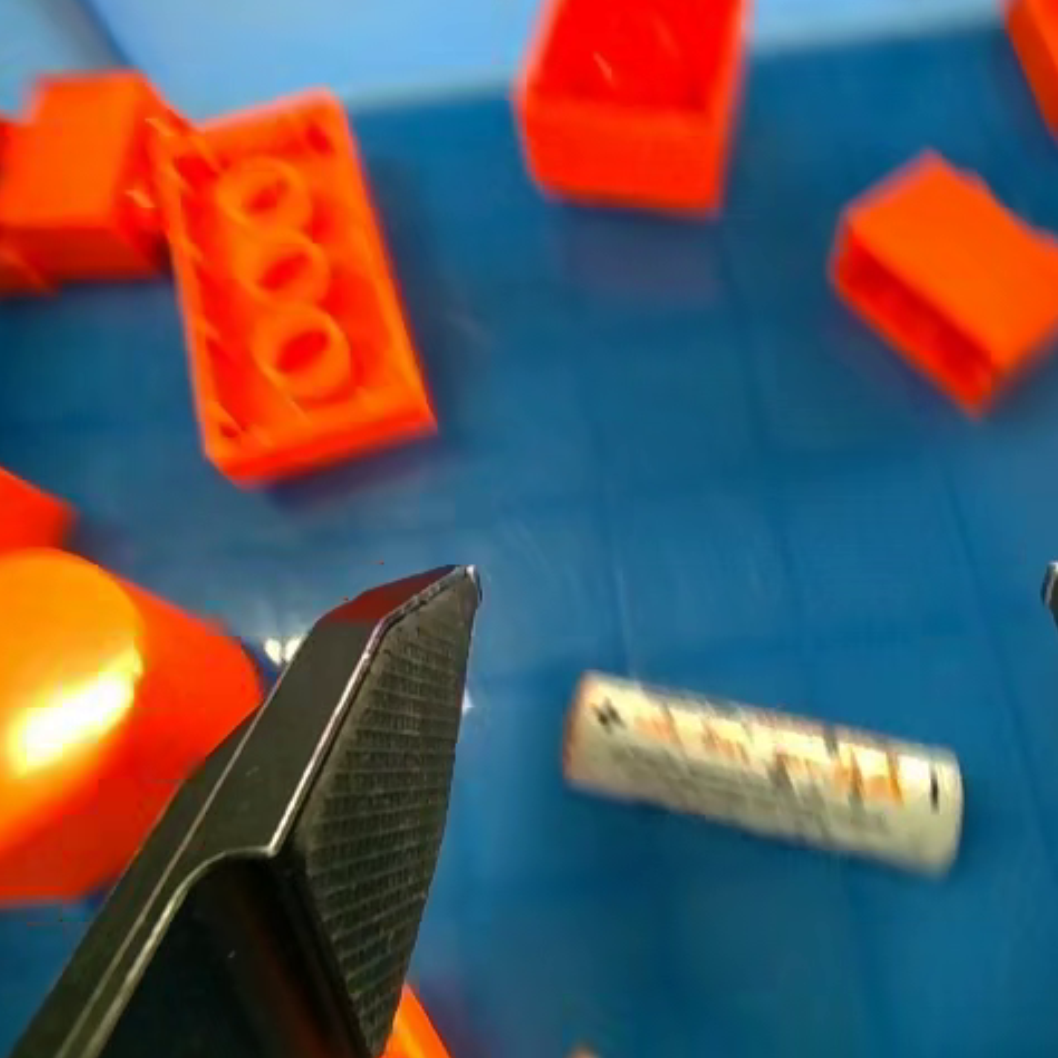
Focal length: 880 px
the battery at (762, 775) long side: 5.3 cm
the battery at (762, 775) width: 1.6 cm
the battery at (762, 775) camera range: 11.4 cm
